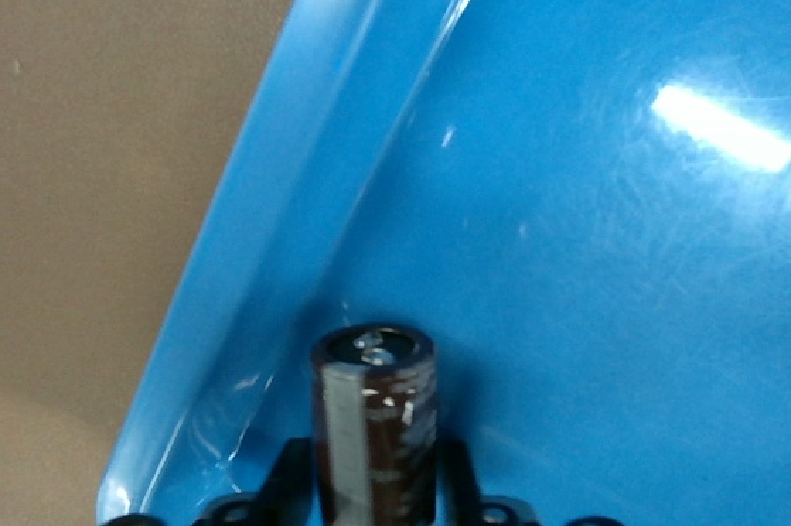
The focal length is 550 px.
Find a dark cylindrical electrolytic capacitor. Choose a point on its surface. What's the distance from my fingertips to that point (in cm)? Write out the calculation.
Where the fingertips would meet: pixel (377, 489), depth: about 16.4 cm
Dark cylindrical electrolytic capacitor: pixel (374, 371), depth: about 11.9 cm
Ahead = object depth - fingertip depth = 11.9 - 16.4 = -4.5 cm
Right of the fingertips: about 0.2 cm
Down from the fingertips: about -4.3 cm
Distance = sqrt(ahead^2 + right^2 + down^2) = sqrt((-4.5)^2 + 0.2^2 + (-4.3)^2) = 6.2 cm
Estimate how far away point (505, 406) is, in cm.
14.7
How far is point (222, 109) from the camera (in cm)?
13.3
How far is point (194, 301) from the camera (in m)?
0.115
